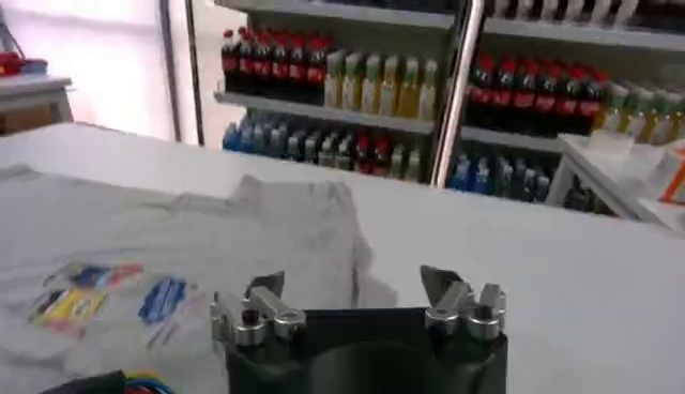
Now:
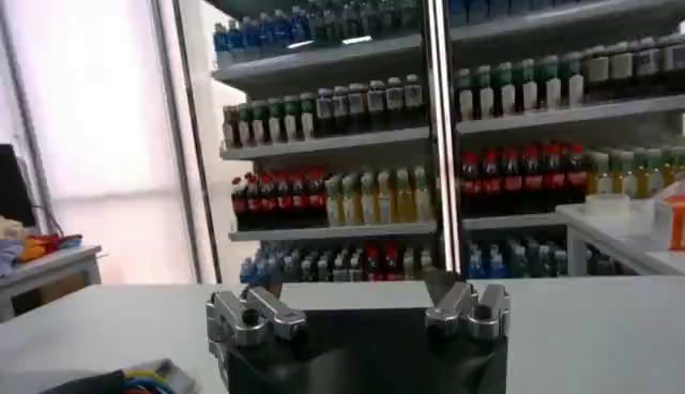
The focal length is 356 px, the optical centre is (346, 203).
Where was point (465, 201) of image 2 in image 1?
[470, 109]
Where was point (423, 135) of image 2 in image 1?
[443, 24]
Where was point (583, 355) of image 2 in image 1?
[560, 283]
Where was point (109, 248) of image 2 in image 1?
[79, 83]
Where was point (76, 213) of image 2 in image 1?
[39, 33]
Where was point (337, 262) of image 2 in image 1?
[325, 145]
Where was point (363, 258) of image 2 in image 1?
[352, 146]
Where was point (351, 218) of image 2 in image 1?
[348, 103]
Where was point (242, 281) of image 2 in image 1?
[224, 146]
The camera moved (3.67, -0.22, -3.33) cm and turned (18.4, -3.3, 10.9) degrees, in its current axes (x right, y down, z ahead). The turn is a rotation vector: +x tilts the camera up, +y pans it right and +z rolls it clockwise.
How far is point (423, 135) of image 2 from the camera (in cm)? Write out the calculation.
Same point in image 1: (443, 24)
Lens distortion: small
Corrected for the turn = (443, 24) rotated by (-18.4, 3.3, -10.9) degrees = (432, 134)
Disparity in x = 432 - 423 = 9 px, too small to triangulate
Depth by eye ≈ 134.5 cm
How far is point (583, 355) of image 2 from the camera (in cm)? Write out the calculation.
Same point in image 1: (560, 283)
Lens distortion: small
Corrected for the turn = (560, 283) rotated by (-18.4, 3.3, -10.9) degrees = (642, 369)
Disparity in x = 642 - 583 = 59 px
Pixels from centre = 642 - 346 = 296 px
Depth = (focal length · move right - pixels from centre · move ahead) / disparity = (356 · 3.67 - 296 · (-3.33)) / 59 = (1306.52 - (-985.68)) / 59 = 2292.2 / 59 = 38.9 cm
